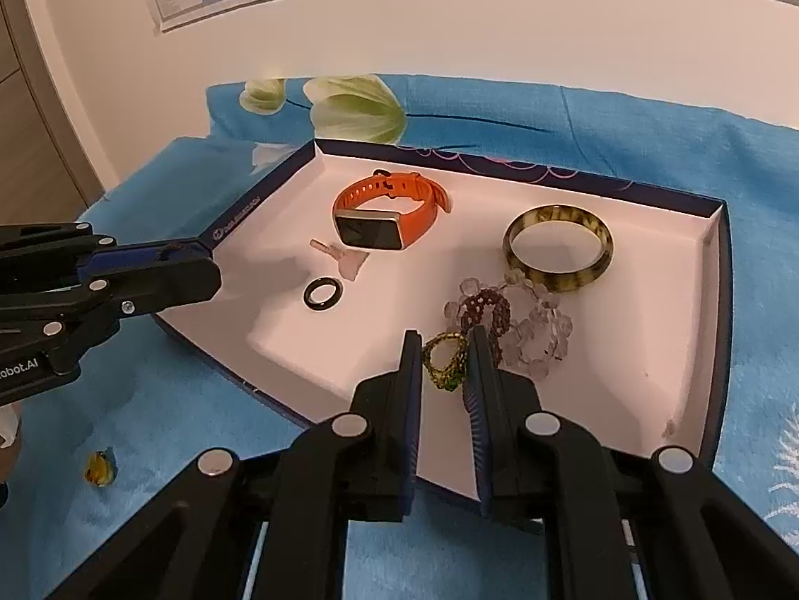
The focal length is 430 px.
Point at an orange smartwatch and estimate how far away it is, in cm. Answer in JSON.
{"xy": [377, 230], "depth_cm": 25.0}
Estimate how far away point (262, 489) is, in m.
0.066
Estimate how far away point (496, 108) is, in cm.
32.3
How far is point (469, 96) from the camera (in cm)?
33.2
